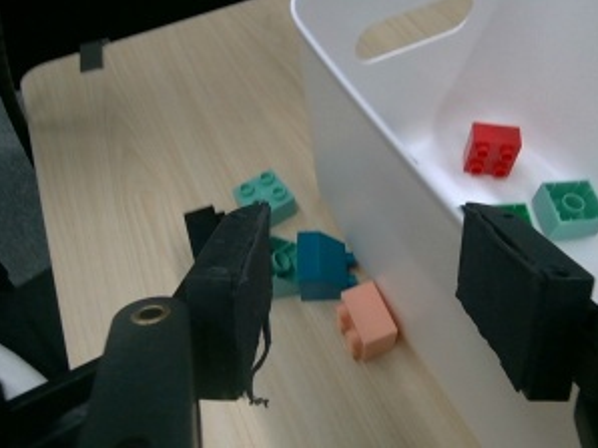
1. The green brick at (570, 207) needs to end up where the red brick at (492, 149) is; how far left/right, up/down and forward/back should it go by the camera's axes?
left 4.5 centimetres, up 3.9 centimetres, forward 1.3 centimetres
2. Please say whether the red brick at (492, 149) is narrow enough for gripper fingers that open to 1 centimetre. Answer yes or no.
no
